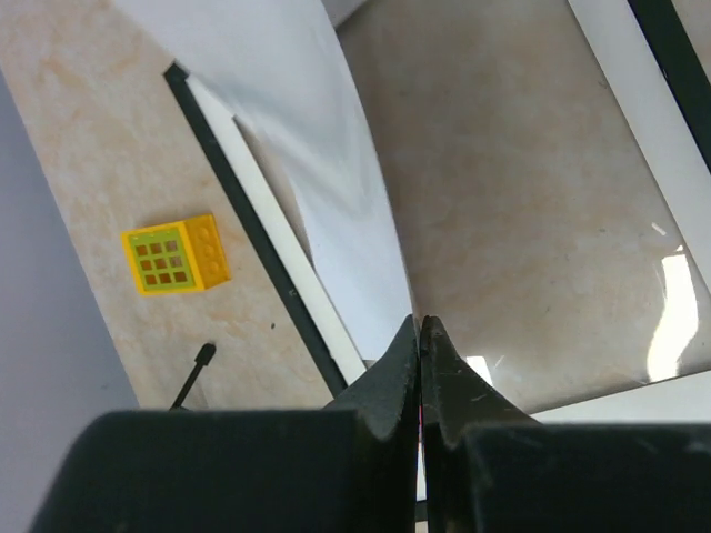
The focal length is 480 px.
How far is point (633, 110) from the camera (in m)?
0.27
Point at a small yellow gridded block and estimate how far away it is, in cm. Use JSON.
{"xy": [174, 250], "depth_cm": 42.1}
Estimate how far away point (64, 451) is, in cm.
55.5
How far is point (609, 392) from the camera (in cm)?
32.2
